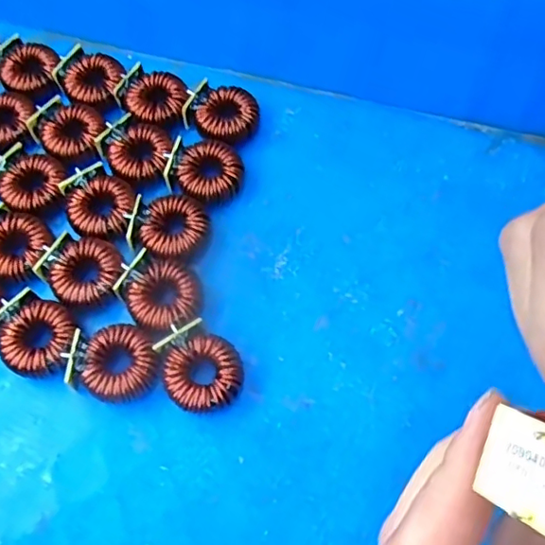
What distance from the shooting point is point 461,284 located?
11.38 inches

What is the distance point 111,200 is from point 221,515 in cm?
16.7

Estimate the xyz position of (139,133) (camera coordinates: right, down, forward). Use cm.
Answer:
(-7.4, -7.7, 31.6)

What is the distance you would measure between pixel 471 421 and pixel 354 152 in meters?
0.222

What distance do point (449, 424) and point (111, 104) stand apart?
25.4 centimetres

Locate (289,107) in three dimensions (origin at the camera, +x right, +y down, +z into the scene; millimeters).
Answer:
(10, -99, 341)

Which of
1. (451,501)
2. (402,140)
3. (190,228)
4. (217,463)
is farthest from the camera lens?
(402,140)

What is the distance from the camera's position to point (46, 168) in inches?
12.23

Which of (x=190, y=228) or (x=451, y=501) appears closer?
(x=451, y=501)

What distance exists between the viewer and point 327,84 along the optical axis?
1.103 ft

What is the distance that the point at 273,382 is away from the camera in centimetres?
27.2

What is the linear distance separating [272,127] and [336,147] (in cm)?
3.9

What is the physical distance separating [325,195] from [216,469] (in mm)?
156

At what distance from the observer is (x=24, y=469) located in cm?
25.8

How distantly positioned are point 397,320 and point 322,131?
0.122 metres

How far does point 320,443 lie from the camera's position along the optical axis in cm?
25.9

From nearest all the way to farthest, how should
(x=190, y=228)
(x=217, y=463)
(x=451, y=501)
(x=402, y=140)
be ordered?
(x=451, y=501) → (x=217, y=463) → (x=190, y=228) → (x=402, y=140)

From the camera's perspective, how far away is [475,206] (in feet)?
1.000

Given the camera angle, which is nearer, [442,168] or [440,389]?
[440,389]

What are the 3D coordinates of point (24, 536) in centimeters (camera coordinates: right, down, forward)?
(-10.7, 11.4, 24.4)

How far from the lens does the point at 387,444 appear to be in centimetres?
25.7

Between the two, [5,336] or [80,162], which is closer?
[5,336]

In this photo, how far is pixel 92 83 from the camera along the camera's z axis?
33.3cm
